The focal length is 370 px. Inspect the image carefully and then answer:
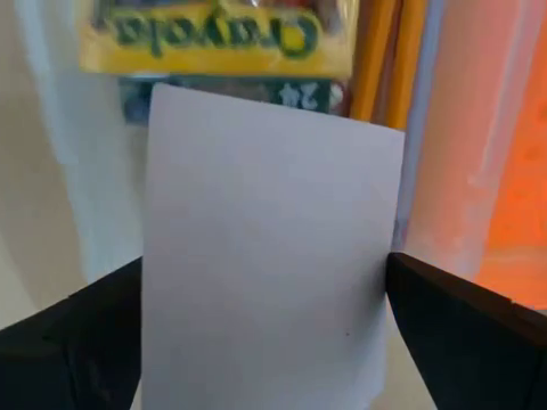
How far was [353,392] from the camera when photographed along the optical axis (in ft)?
0.354

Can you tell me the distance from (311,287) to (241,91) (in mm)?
56

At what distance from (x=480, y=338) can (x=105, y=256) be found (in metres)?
0.134

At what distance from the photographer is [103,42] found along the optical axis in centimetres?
9.0

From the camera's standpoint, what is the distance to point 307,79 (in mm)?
99

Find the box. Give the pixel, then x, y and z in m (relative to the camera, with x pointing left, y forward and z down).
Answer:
[72, 171], at (0.077, 0.135, -0.013)

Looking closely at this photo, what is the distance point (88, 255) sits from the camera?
0.488 feet

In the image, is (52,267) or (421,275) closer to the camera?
(421,275)

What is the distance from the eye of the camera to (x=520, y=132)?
16.1 centimetres

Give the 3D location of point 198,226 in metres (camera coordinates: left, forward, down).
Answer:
(0.015, 0.075, 0.004)

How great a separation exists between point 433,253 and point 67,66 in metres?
0.158

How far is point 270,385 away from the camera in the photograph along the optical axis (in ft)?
0.291

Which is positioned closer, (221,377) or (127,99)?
(221,377)

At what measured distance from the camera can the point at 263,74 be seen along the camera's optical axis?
3.86 inches

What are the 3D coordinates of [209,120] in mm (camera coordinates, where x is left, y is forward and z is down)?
(13, 75, -17)

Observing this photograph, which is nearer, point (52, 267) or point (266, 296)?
point (266, 296)

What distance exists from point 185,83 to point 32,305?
0.410 ft

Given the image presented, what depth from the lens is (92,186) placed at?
138mm
